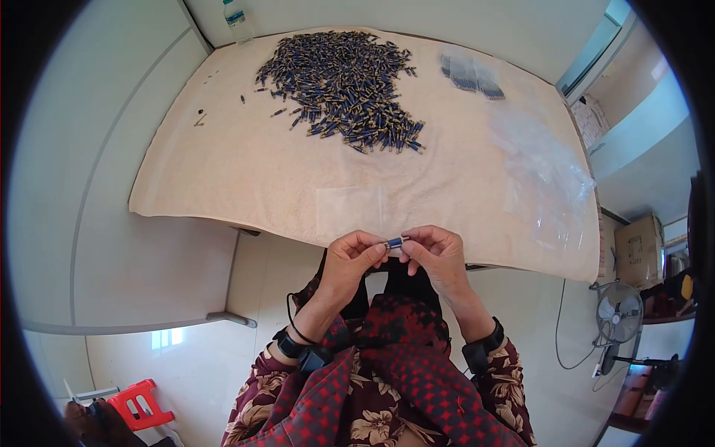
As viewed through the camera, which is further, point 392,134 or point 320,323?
point 392,134

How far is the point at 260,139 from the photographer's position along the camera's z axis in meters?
0.437

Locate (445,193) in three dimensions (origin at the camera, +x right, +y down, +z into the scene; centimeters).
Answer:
(15.9, -6.3, 39.0)

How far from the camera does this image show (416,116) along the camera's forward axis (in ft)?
1.425

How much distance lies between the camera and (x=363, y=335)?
419mm

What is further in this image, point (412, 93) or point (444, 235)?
point (412, 93)

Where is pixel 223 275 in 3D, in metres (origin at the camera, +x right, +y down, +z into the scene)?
(-0.737, 0.261, 1.083)

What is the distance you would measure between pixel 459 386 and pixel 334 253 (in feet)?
0.842

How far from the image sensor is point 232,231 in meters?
1.139

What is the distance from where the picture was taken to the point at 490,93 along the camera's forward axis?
1.482ft

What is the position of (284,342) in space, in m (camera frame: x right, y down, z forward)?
(-0.115, 0.179, 0.312)

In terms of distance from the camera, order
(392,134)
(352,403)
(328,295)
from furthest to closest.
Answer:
(392,134), (328,295), (352,403)

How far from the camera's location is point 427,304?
1.735ft

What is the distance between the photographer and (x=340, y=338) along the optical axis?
42.6 centimetres

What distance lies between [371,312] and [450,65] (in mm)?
671

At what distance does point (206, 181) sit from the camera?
0.419 meters

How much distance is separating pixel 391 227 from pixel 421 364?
227 millimetres

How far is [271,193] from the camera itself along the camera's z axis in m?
0.400

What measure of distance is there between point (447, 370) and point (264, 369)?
288mm

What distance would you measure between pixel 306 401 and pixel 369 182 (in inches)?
13.43

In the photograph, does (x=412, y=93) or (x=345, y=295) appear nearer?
(x=345, y=295)

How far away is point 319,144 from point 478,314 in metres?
0.407

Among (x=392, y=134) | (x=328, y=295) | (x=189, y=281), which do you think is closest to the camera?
(x=328, y=295)
